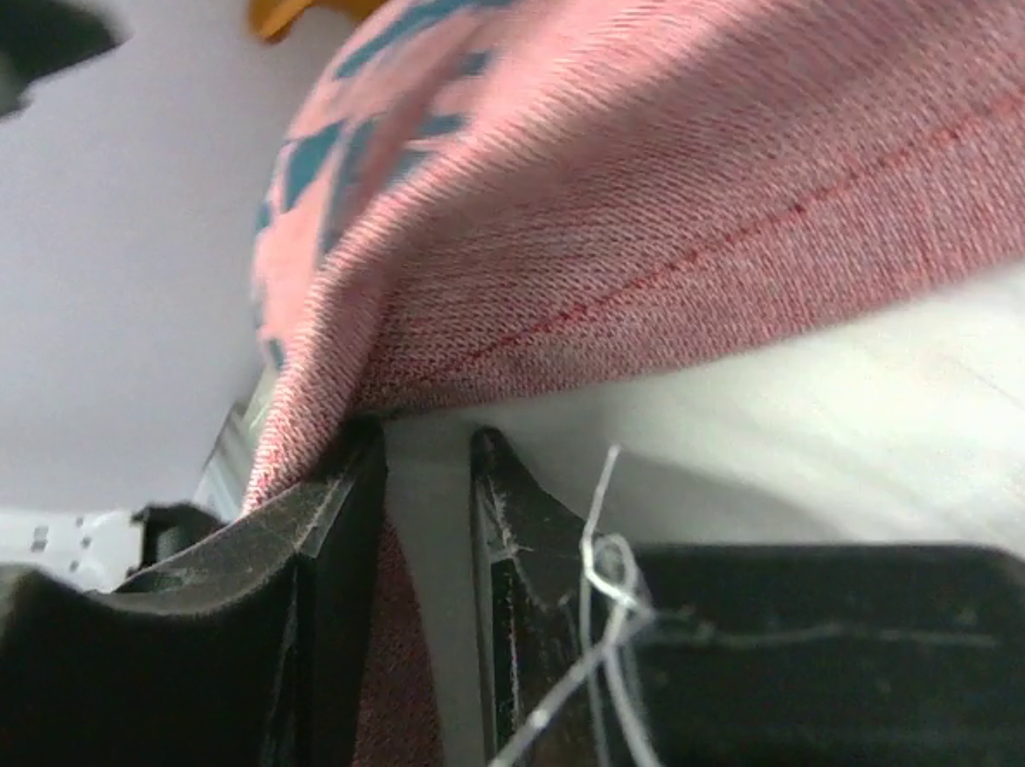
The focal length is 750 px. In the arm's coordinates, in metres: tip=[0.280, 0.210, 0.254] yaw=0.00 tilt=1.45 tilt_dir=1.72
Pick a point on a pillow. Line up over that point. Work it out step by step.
Pillow: at (678, 232)
Where the gripper would land: (427, 443)
Error right in the picture ≈ 0.058 m
Error up in the picture ≈ 0.022 m
Picture right, in the arm's axes = (cos(yaw), sin(yaw)) = (cos(0.00), sin(0.00)) = (1.000, 0.000)
Picture up, in the arm's axes = (-sin(yaw), cos(yaw)) = (0.000, 1.000)
Move = error right · picture right + error up · picture up = 0.058 · (1.000, 0.000) + 0.022 · (0.000, 1.000) = (0.058, 0.022) m
New position = tip + move = (0.280, 0.210) + (0.058, 0.022) = (0.338, 0.232) m
Distance to move = √(0.058² + 0.022²) = 0.062 m
Lined up before the move (within 0.02 m)? 0.062 ≥ 0.02, so no
